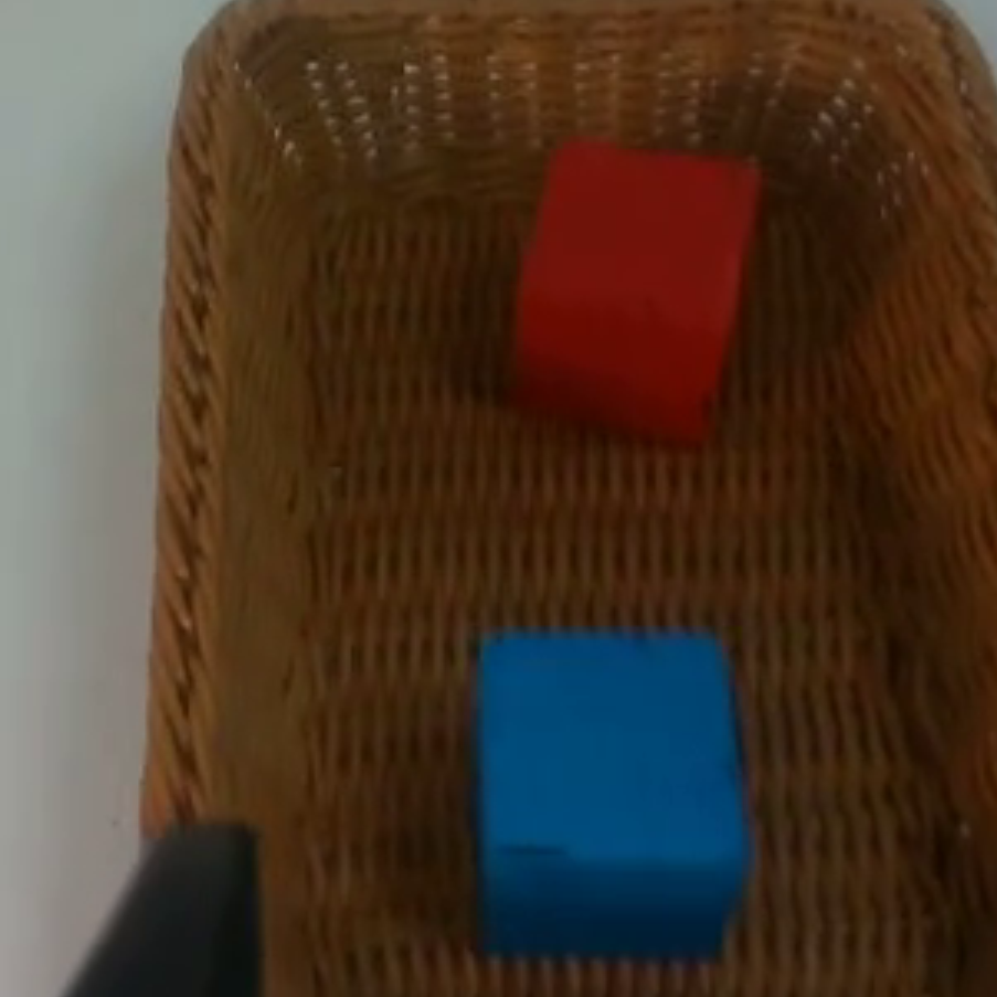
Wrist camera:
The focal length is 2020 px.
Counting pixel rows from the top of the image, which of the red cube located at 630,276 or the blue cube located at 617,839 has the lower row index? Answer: The red cube.
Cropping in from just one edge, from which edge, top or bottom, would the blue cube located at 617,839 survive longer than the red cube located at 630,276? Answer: Top.
